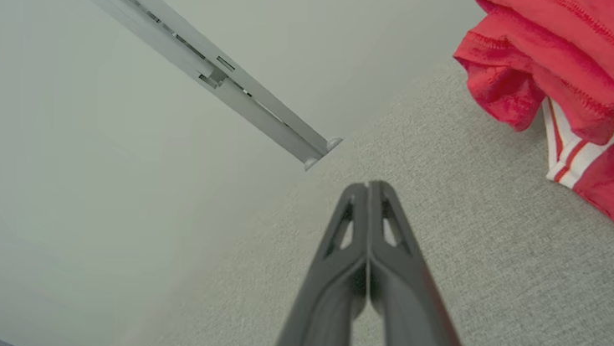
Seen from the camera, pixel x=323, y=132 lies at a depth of 84 centimetres.
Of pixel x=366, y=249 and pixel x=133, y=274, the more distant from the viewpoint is pixel x=133, y=274.
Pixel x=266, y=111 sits 82 centimetres from the camera.
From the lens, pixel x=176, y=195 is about 94 centimetres away.
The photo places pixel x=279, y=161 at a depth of 88 centimetres.
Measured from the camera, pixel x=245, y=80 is 78 centimetres away.
